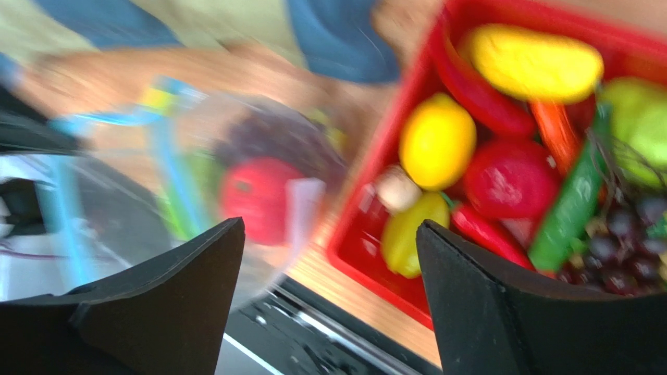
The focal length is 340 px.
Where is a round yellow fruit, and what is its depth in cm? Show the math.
Location: (439, 137)
Opposite edges: (413, 180), (461, 107)
Apparent size = √((461 − 413)² + (180 − 107)²) = 87 px
Physical size ≈ 8.1 cm
Depth = focal length × physical size / apparent size = 340 × 8.1 / 87 = 31.7 cm
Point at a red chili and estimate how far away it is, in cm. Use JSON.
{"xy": [490, 105], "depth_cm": 30.4}
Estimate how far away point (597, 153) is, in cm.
26.4
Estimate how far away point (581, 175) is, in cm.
27.2
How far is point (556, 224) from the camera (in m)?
0.290
